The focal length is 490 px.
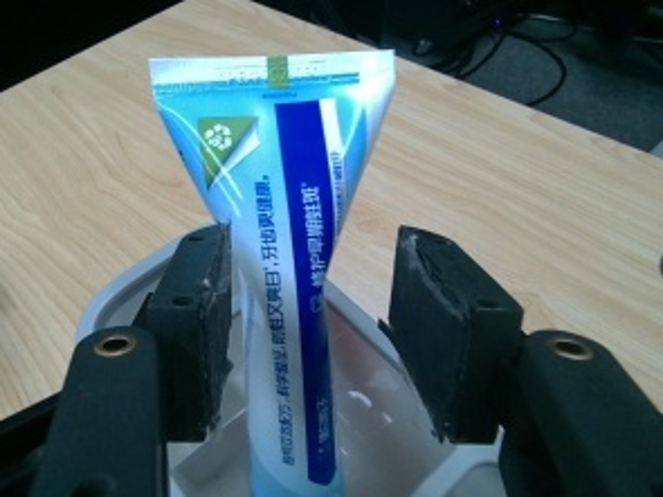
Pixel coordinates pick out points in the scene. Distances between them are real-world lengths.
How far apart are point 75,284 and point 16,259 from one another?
0.054 meters

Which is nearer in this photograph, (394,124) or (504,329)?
(504,329)

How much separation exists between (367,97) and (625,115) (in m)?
1.563

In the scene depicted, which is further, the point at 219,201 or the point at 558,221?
the point at 558,221

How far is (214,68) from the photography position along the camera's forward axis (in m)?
0.111

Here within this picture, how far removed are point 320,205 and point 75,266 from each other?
25.4cm

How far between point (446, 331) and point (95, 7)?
770 millimetres

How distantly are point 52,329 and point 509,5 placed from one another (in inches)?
68.80

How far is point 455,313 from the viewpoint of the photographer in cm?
8.0

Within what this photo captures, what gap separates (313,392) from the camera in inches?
4.96

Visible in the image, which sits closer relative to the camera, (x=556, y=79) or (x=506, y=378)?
(x=506, y=378)

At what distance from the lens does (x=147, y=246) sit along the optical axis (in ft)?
1.033

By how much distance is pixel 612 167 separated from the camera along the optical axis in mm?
359

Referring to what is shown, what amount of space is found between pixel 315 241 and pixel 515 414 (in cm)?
5.6

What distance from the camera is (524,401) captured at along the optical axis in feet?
0.238

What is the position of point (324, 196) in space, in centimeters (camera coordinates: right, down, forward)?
(-0.2, -1.2, 11.5)

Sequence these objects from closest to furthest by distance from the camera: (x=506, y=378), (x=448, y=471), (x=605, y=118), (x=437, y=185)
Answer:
(x=506, y=378)
(x=448, y=471)
(x=437, y=185)
(x=605, y=118)

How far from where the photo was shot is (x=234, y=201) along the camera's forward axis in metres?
0.110

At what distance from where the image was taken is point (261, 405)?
12.8 cm

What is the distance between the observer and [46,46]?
0.632 metres

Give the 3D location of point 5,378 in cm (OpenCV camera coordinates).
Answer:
(-18.6, 7.5, 25.7)

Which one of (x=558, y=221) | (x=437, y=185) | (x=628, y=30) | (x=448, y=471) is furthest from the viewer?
(x=628, y=30)

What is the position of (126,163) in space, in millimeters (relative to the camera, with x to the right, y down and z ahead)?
(-161, -67, 369)
